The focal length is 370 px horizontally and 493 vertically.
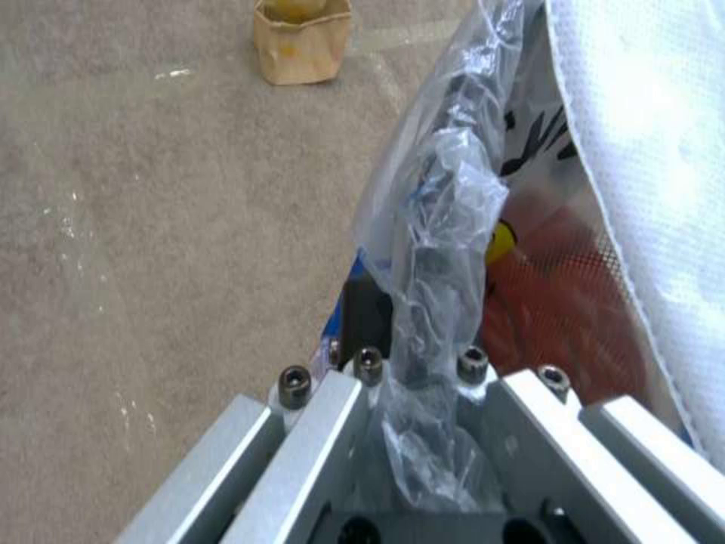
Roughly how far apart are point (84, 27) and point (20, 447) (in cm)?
42.2

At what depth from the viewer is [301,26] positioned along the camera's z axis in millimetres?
621

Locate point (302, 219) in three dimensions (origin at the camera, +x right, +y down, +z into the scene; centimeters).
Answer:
(-9.1, -5.9, 54.8)

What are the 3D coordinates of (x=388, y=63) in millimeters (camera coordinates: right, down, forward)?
(51, -320, 756)

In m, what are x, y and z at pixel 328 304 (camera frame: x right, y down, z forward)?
(-0.049, 0.033, 0.517)

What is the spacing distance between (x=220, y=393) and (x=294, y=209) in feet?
0.73

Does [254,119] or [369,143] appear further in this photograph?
[369,143]

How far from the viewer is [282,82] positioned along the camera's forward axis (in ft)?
2.03

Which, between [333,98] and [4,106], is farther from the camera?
[333,98]

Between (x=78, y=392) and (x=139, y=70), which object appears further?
(x=139, y=70)

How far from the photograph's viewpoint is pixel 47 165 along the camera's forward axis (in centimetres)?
43.3

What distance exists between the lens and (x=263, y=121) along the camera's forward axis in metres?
0.58

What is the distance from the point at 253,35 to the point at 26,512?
1.785 feet

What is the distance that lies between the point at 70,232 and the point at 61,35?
232 millimetres

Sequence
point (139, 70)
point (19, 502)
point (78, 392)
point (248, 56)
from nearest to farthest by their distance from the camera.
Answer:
1. point (19, 502)
2. point (78, 392)
3. point (139, 70)
4. point (248, 56)

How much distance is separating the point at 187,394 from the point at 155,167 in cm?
23.3

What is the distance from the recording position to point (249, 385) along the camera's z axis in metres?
0.44

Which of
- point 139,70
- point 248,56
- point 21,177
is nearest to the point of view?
point 21,177

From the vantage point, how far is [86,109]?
47.4 cm

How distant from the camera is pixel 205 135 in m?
0.53

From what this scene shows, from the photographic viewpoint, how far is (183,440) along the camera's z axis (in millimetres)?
394

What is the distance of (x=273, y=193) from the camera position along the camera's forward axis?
543 mm

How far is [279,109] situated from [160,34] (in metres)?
0.19
